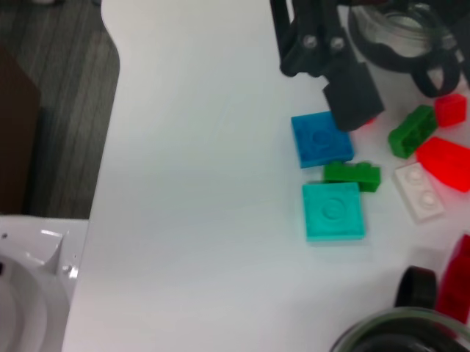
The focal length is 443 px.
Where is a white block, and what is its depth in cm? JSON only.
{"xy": [419, 193], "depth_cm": 25.5}
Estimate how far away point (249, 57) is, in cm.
30.8
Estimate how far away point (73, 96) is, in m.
1.218
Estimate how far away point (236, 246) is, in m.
0.257
